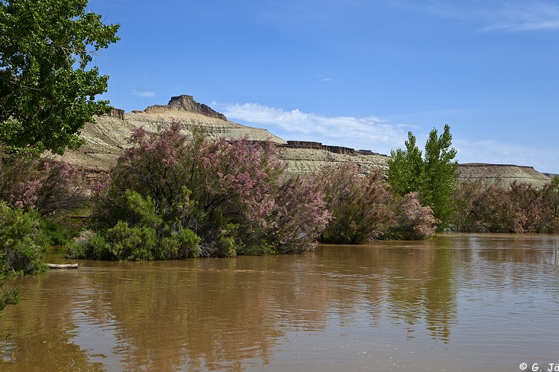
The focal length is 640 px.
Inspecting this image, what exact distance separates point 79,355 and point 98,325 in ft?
6.35

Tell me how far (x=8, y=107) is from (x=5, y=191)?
4308 mm

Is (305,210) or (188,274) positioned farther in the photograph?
(305,210)

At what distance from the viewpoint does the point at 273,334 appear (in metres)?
9.12

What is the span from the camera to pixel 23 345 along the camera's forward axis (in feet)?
26.8

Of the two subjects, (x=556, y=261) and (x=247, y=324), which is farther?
(x=556, y=261)

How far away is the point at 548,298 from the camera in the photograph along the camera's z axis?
13093 mm

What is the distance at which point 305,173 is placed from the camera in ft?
103

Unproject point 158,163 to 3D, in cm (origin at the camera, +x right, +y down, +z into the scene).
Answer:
(-412, -78, 2195)

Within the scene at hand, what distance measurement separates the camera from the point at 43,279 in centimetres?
1497

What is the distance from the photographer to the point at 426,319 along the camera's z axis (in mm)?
10393

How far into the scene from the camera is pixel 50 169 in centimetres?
2426

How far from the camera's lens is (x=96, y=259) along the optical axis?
66.6 ft

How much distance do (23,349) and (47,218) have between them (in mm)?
17786

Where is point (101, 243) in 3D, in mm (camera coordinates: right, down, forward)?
(-5553, 1784, 20085)

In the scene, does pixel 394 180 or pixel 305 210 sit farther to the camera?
pixel 394 180

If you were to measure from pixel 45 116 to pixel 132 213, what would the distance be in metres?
4.88

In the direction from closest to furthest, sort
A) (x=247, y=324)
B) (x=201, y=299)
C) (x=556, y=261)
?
(x=247, y=324) → (x=201, y=299) → (x=556, y=261)

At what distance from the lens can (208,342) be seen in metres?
8.52

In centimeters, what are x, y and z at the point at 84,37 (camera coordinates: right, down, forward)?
(-530, -405, 1751)

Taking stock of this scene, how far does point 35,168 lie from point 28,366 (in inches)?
666

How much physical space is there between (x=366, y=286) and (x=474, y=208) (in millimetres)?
47934

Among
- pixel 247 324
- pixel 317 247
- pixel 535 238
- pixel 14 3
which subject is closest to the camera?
pixel 247 324
